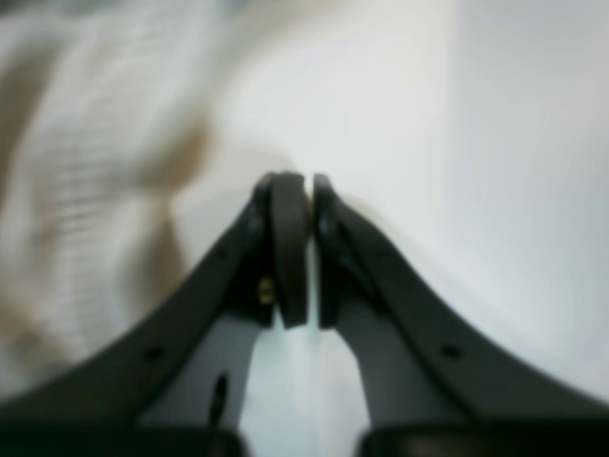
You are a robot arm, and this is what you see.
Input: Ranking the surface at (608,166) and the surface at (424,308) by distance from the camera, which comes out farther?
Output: surface at (608,166)
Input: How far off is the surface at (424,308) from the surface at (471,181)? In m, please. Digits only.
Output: 0.073
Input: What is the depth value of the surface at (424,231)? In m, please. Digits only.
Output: 0.123
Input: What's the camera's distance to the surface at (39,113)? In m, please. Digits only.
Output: 0.109
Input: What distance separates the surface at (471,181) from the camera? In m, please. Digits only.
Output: 0.124
